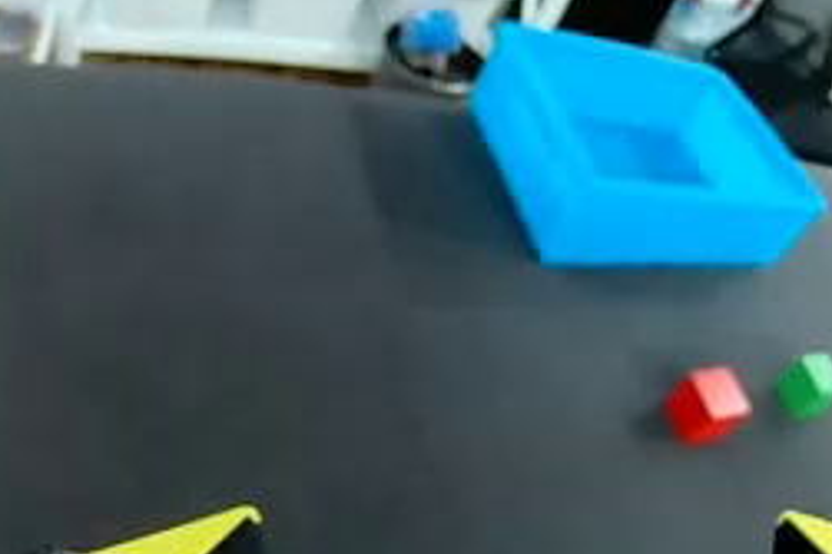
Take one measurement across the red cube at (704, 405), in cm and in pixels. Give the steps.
Real span: about 4.4 cm
Endpoints: (671, 422), (742, 387)
Span in the image = sqrt((742 - 671)^2 + (422 - 387)^2) = 79 px
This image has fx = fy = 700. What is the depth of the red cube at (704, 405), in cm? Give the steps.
Distance = focal length * real span / span in the image = 700 * 4.4 / 79 = 39.0 cm
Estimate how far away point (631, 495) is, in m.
0.33
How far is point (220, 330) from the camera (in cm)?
29.4
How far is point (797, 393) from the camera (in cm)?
42.5
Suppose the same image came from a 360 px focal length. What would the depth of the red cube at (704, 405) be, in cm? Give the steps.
Distance = focal length * real span / span in the image = 360 * 4.4 / 79 = 20.1 cm
